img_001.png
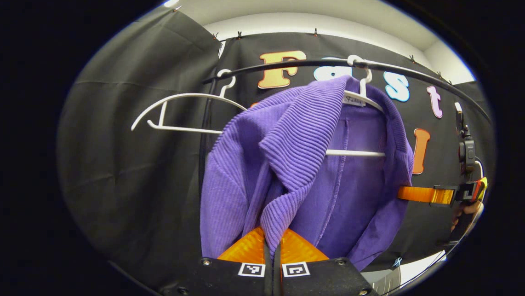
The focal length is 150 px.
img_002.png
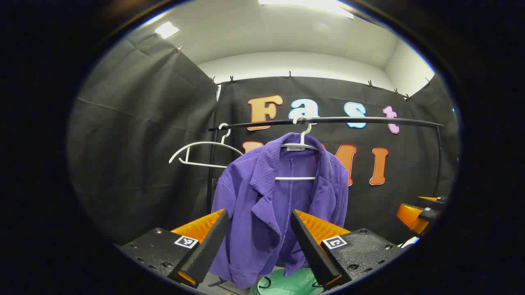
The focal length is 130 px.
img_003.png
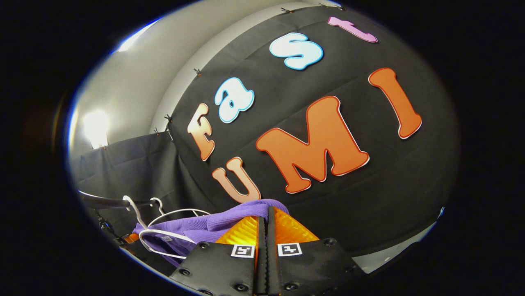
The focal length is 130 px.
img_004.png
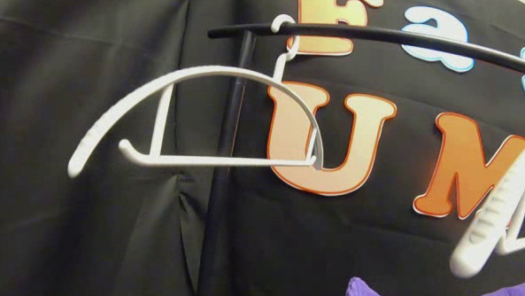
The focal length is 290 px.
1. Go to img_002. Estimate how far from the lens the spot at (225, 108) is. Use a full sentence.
The camera's distance to the spot at (225, 108) comes out to 111.3 centimeters.
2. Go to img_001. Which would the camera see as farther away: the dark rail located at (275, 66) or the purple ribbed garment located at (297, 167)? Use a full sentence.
Of the dark rail located at (275, 66) and the purple ribbed garment located at (297, 167), the one with the larger depth is the dark rail.
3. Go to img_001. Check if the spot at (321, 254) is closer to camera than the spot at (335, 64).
yep
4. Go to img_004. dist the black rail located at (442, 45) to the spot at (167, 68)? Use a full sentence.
Measured in 3D, the distance from the black rail located at (442, 45) to the spot at (167, 68) is 70.1 centimeters.
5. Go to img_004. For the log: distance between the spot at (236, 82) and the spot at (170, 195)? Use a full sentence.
The distance separating the spot at (236, 82) and the spot at (170, 195) is roughly 55.3 centimeters.
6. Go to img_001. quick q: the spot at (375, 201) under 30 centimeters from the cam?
yep
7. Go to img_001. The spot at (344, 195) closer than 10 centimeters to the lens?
nope
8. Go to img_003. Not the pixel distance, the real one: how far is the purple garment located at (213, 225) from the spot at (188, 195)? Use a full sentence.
Taking depth into account, the purple garment located at (213, 225) and the spot at (188, 195) are 100.2 centimeters apart.
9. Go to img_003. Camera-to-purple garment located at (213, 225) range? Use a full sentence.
The purple garment located at (213, 225) is at a depth of 13.0 centimeters.
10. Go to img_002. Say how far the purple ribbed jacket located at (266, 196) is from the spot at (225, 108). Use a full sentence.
A string stretched from the purple ribbed jacket located at (266, 196) to the spot at (225, 108) would measure 106.7 centimeters.
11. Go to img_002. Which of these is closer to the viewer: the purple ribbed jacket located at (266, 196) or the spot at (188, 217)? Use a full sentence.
Looking at the purple ribbed jacket located at (266, 196) and the spot at (188, 217), what sits nearer the lens is the purple ribbed jacket located at (266, 196).
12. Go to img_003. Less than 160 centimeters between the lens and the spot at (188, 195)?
yep
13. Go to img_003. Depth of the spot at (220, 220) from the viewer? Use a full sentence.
The spot at (220, 220) lies at roughly 13.0 centimeters from the camera.
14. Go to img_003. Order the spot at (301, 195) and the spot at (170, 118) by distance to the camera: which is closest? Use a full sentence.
Of the spot at (301, 195) and the spot at (170, 118), the camera is closer to the spot at (301, 195).
